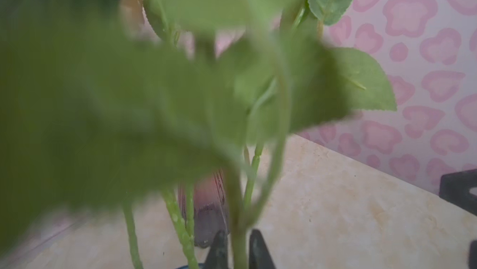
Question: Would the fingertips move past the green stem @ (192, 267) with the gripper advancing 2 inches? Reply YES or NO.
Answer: YES

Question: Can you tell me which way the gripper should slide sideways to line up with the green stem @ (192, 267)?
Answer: Left

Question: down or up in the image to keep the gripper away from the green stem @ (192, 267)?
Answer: Up

